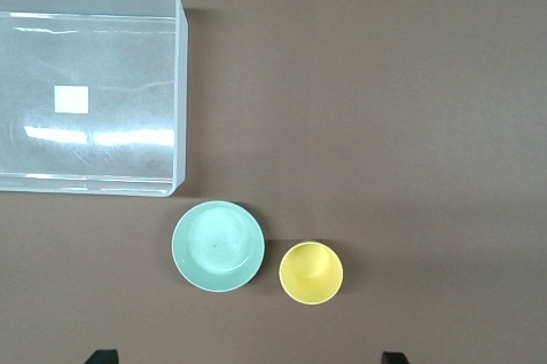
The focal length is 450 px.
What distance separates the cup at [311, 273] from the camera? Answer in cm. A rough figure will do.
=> Looks like 60 centimeters.
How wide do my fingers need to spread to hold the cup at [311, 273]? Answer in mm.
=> Around 81 millimeters, I'd say.
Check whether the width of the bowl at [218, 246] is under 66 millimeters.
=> No
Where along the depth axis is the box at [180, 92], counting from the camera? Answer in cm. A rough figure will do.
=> Depth: 54 centimeters.
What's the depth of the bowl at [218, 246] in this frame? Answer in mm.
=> 615 millimeters.
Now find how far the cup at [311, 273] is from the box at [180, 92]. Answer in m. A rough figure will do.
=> Just about 0.29 meters.
